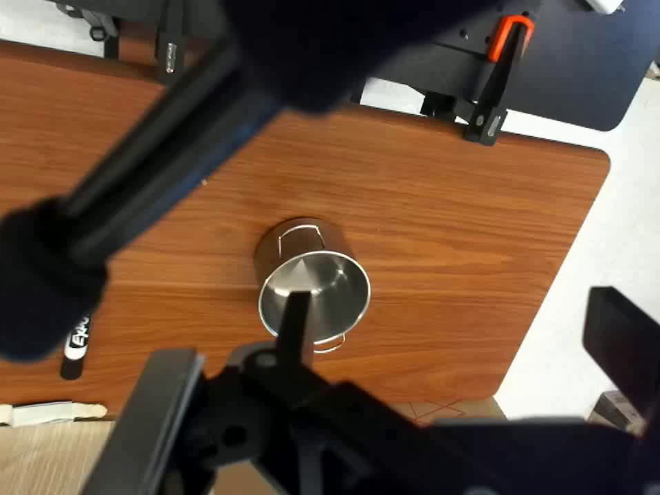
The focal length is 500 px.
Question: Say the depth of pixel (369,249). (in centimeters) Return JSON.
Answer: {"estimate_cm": 48.3}

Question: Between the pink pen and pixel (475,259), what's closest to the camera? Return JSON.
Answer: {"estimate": null}

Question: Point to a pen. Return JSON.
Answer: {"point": [76, 350]}

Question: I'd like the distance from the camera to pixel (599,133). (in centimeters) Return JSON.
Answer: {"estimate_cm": 131.5}

